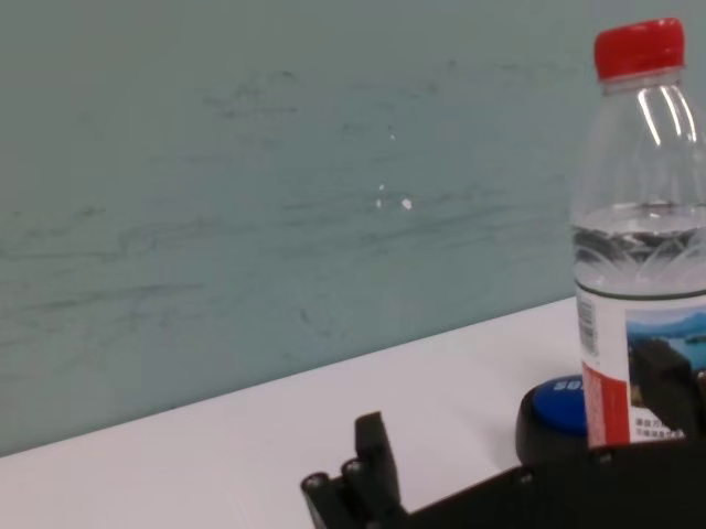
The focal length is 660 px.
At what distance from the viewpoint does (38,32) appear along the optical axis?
0.437 meters

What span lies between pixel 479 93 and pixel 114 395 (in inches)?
15.17

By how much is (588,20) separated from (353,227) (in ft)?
0.932

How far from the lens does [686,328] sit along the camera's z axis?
25.1 cm

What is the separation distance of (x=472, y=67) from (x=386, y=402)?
0.953 ft

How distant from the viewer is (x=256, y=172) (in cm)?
51.2

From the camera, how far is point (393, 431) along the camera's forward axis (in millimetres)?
438

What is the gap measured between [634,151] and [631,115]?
0.046 feet

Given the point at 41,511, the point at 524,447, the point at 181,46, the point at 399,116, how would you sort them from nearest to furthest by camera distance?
the point at 524,447 < the point at 41,511 < the point at 181,46 < the point at 399,116

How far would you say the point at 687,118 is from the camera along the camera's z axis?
252 mm

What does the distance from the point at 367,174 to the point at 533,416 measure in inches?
10.20

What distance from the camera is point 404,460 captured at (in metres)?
0.404

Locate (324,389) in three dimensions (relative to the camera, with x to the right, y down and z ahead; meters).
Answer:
(-0.028, 0.088, 0.518)

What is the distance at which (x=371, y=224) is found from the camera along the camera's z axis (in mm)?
557

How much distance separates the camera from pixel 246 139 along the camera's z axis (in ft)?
1.655

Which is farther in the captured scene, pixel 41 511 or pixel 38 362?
pixel 38 362

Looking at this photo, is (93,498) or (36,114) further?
(36,114)

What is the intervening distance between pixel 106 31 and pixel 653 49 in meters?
0.358

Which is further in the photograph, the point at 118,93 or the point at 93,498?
the point at 118,93

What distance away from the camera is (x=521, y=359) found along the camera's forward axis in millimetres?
522

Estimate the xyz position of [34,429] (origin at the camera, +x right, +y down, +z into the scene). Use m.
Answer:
(-0.239, 0.112, 0.490)

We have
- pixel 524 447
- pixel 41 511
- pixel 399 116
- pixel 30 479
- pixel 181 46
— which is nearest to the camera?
pixel 524 447

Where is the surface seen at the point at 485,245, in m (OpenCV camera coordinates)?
(0.114, -0.029, 0.605)
